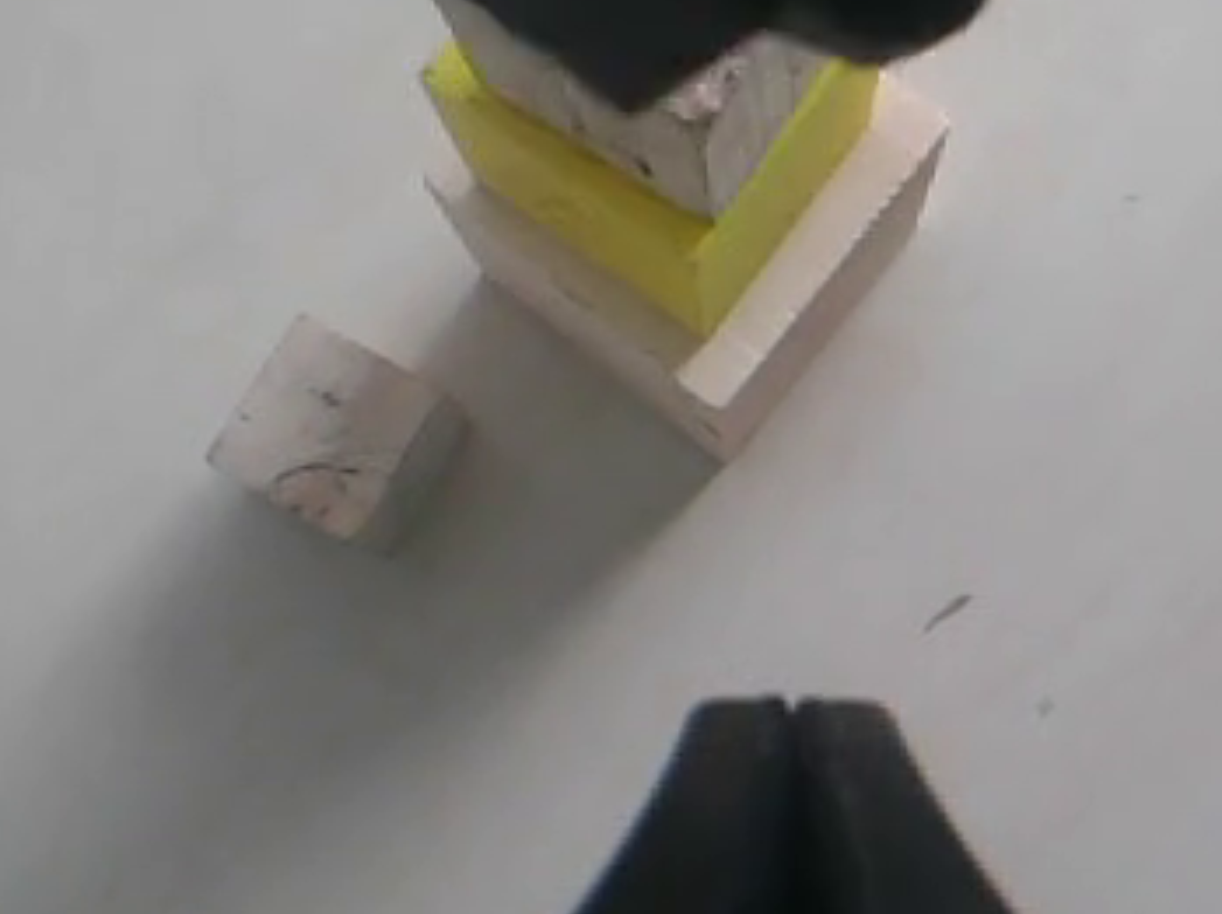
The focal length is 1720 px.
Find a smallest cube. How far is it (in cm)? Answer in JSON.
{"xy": [348, 439], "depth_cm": 38.5}
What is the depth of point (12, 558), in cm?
41.7
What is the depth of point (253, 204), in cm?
43.5
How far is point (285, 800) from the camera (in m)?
0.408
